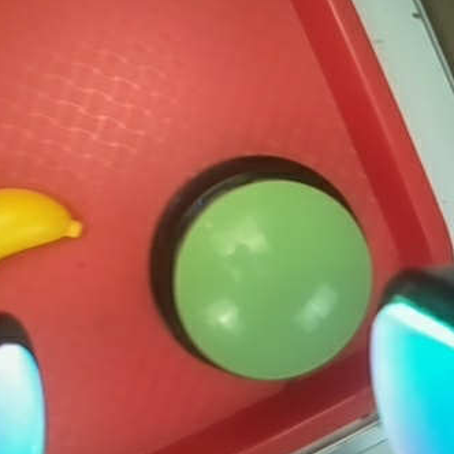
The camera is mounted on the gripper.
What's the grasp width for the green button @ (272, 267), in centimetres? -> 6.9
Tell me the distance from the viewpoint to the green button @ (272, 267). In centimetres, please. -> 15.2
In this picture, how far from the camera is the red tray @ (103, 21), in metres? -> 0.175
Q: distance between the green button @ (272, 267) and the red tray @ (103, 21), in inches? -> 4.5
